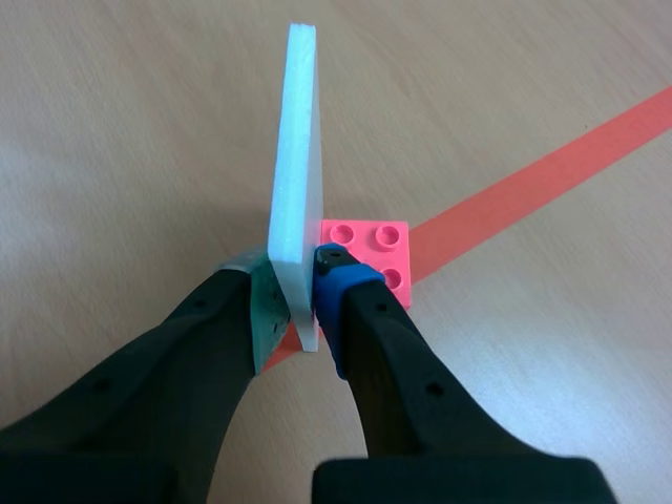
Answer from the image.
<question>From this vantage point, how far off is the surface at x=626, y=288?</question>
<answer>18.3 centimetres</answer>
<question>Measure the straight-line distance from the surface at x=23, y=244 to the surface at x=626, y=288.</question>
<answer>25.4 centimetres</answer>
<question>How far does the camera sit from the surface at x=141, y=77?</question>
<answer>19.1 centimetres</answer>
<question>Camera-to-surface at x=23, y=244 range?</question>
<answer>15.6 centimetres</answer>
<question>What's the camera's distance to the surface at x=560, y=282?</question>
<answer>18.0 centimetres</answer>
